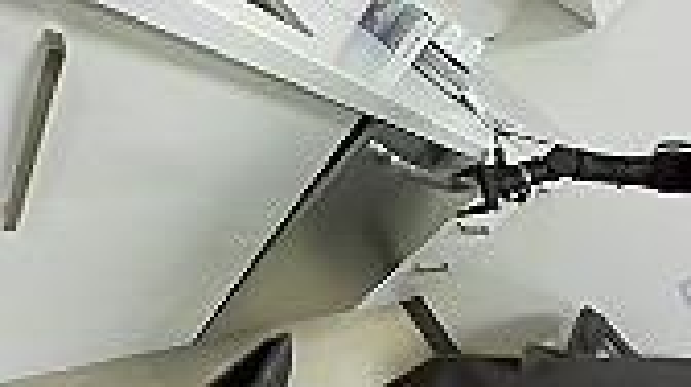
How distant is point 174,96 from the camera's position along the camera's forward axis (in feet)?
1.430

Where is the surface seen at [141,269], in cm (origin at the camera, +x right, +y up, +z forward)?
(-35.7, -13.3, 65.7)

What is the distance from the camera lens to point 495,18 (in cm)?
152.0

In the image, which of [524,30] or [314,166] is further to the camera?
[524,30]

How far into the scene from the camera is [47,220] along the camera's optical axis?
1.600 ft

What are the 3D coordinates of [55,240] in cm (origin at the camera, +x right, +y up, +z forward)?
(-40.2, -6.5, 52.0)

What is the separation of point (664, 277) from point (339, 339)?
1.125 m

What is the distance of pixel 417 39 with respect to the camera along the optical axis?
1165 mm

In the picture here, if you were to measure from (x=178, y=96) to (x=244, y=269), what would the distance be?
1.561 feet

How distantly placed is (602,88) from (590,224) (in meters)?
0.500

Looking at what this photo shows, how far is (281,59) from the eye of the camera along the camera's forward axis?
43.1cm

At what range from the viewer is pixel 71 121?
0.402 m

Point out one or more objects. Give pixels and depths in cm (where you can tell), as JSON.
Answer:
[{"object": "horizontal bar handle", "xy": [417, 166], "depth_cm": 79.9}, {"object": "grey steel-fronted dishwasher", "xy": [339, 240]}, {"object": "flat white cupboard door", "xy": [154, 216], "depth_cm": 57.1}]

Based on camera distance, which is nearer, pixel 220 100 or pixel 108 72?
pixel 108 72

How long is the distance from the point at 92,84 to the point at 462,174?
0.742 m

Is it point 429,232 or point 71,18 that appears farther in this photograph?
point 429,232

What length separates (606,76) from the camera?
136.2cm

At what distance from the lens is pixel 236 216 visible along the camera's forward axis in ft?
2.173
